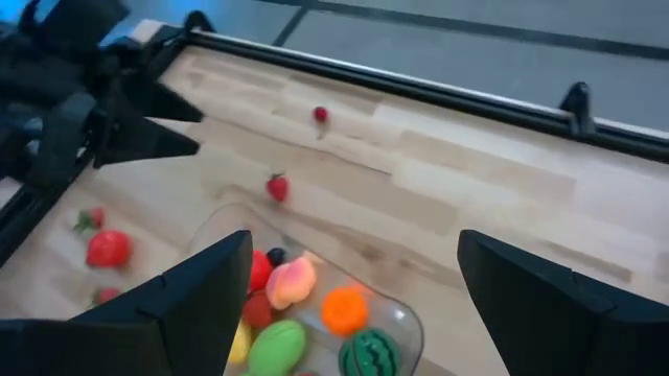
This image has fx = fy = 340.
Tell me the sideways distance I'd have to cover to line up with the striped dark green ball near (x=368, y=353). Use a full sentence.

The lateral move that lines the hand up with the striped dark green ball near (x=368, y=353) is 2.3cm right.

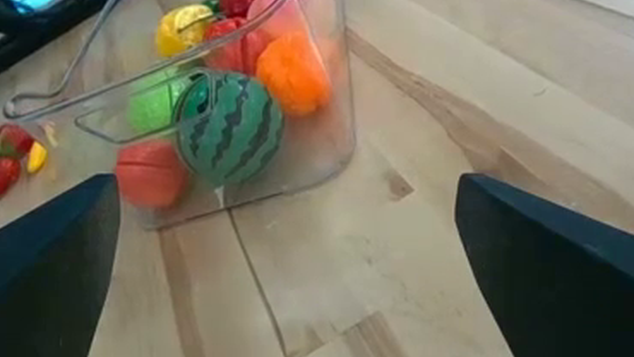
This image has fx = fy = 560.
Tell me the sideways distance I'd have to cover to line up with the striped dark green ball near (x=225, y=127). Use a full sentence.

The lateral move that lines the hand up with the striped dark green ball near (x=225, y=127) is 2.5cm left.

